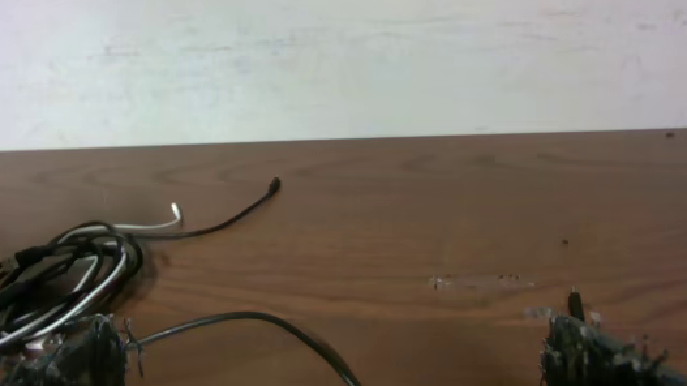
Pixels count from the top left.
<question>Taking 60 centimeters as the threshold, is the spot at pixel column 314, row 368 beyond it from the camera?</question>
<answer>no</answer>
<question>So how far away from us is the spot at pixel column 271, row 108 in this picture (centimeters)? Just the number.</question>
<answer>58.6</answer>
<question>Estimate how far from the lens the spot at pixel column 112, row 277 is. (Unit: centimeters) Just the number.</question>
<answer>32.2</answer>
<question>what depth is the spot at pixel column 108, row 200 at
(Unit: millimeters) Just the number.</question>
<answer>507</answer>
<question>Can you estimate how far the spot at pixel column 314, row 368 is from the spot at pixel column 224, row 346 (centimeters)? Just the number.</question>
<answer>7.1</answer>
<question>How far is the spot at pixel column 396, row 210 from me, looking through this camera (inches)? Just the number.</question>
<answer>17.5</answer>
